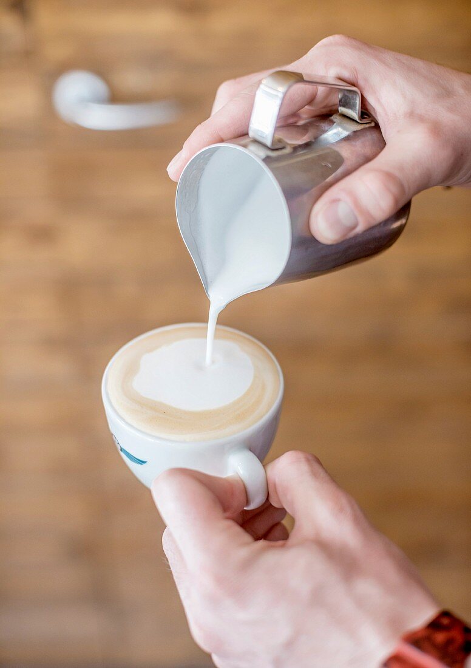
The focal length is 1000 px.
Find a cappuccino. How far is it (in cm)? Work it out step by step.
Pixel: (193, 384)
Edges: (106, 384), (280, 382)
Span in pixels = √((280 - 106)² + (384 - 382)²) = 174 px
Physical span ≈ 9.5 cm
Depth = focal length · physical span / span in pixels = 1000 · 9.5 / 174 = 54.6 cm
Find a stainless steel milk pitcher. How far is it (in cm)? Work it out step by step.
Pixel: (288, 177)
Edges: (179, 223), (382, 139)
Span in pixels = √((382 - 179)² + (223 - 139)²) = 220 px
Physical span ≈ 10.8 cm
Depth = focal length · physical span / span in pixels = 1000 · 10.8 / 220 = 49.1 cm
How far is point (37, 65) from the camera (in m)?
0.660
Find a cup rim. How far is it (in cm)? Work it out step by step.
Pixel: (180, 441)
Edges: (101, 392), (282, 395)
Span in pixels = √((282 - 101)² + (395 - 392)²) = 181 px
Physical span ≈ 9.5 cm
Depth = focal length · physical span / span in pixels = 1000 · 9.5 / 181 = 52.5 cm
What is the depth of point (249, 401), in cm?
54.3
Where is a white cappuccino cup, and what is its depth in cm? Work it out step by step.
Pixel: (195, 447)
Edges: (101, 393), (267, 452)
Span in pixels = √((267 - 101)² + (452 - 393)²) = 176 px
Physical span ≈ 9.2 cm
Depth = focal length · physical span / span in pixels = 1000 · 9.2 / 176 = 52.3 cm
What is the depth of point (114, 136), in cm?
68.8
